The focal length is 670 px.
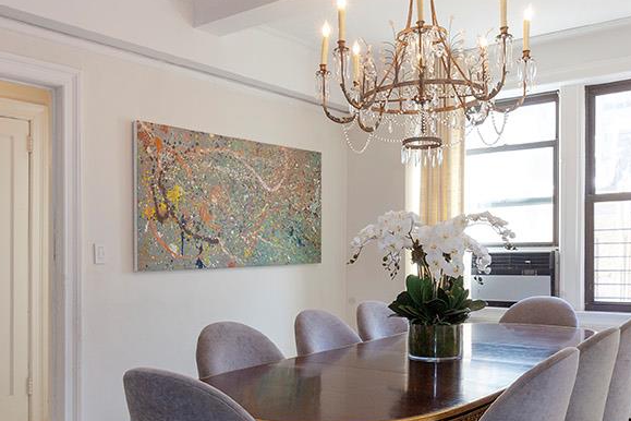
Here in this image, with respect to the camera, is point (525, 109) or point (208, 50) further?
point (525, 109)

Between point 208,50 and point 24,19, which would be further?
point 208,50

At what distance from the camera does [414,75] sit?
3.27 meters

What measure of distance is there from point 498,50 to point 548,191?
1.12 metres

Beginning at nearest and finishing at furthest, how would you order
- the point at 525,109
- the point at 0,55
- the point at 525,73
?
the point at 525,73
the point at 0,55
the point at 525,109

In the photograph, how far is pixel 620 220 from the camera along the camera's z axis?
15.7 ft

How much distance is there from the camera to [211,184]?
4.48m

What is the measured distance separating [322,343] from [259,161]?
6.21 feet

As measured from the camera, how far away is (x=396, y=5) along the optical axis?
439cm

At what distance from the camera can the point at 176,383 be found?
1.61 metres

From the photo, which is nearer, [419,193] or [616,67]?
[616,67]

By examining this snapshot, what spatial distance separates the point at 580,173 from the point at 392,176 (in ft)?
4.75

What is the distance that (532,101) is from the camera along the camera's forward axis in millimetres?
5215

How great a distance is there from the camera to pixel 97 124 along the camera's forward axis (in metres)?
3.89

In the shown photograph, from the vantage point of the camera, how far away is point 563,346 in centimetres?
303

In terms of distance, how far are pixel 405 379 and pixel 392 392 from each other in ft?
0.74

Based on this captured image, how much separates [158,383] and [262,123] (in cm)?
349

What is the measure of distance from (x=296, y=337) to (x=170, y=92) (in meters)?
1.90

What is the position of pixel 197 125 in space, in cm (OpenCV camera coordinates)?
(-76, -54, 446)

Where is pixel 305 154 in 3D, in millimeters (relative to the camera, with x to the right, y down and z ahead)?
(-69, -424, 5294)

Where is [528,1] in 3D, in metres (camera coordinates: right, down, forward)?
(1.32, -1.27, 4.19)

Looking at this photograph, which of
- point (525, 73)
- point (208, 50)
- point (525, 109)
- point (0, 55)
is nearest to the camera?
point (525, 73)

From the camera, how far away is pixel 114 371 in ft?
12.8
